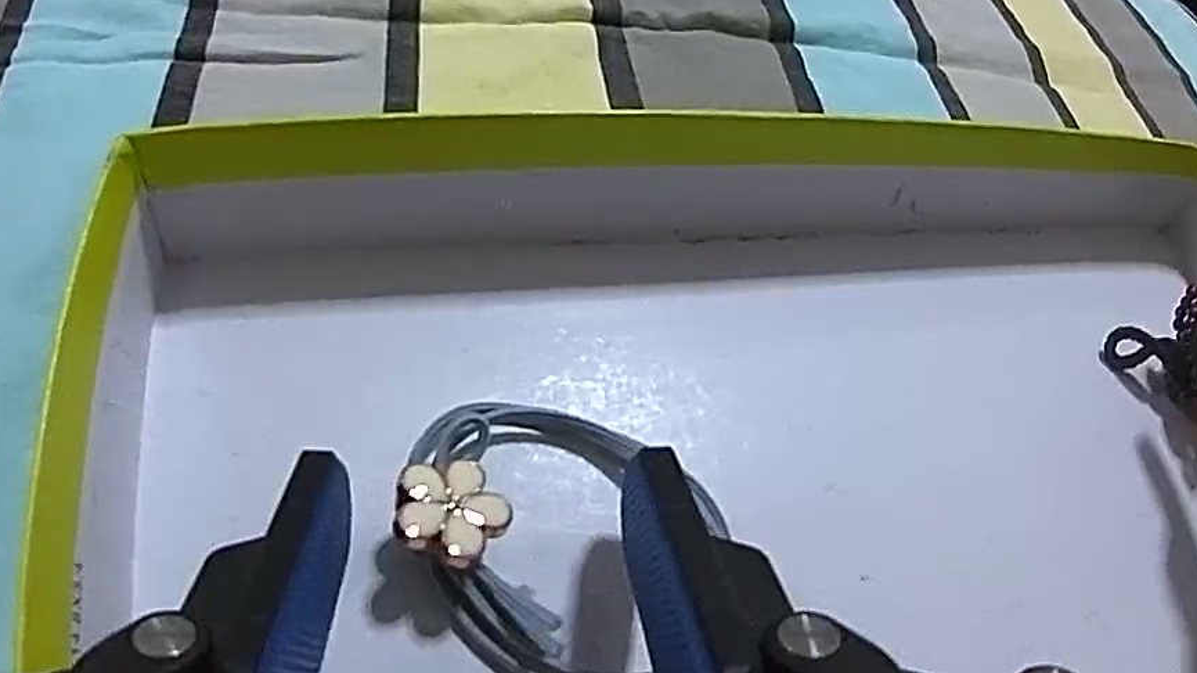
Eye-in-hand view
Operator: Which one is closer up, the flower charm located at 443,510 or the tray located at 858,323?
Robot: the flower charm
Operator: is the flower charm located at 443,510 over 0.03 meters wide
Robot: no
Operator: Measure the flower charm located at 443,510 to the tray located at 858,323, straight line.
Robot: 9.7 centimeters
